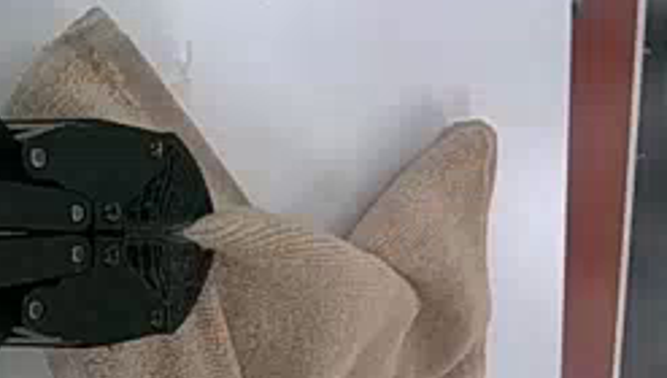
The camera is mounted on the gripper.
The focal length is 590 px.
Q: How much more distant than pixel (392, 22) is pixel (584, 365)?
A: 2.351m
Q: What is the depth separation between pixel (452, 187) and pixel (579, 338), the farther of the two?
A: 2.231m
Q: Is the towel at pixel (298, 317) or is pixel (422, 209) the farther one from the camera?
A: Pixel (422, 209)
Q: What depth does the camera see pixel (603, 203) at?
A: 2.564m
